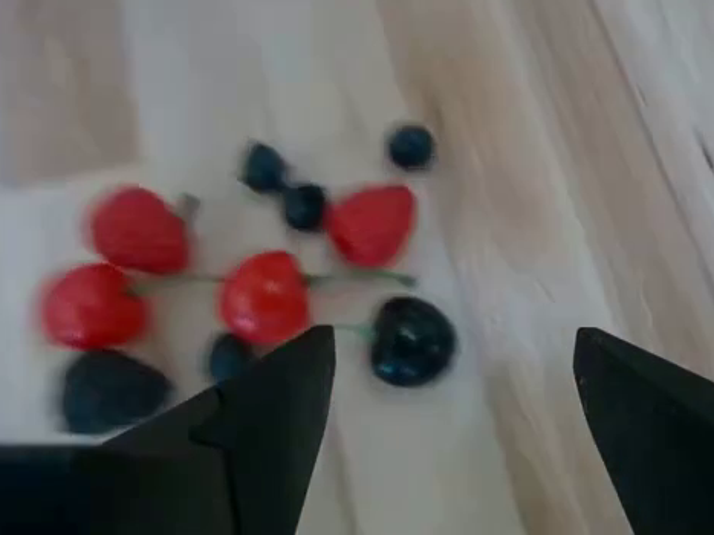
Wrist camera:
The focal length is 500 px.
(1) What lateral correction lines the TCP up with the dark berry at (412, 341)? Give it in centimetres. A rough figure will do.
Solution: left by 1 centimetre
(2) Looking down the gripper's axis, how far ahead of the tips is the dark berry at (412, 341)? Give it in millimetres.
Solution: 16 millimetres
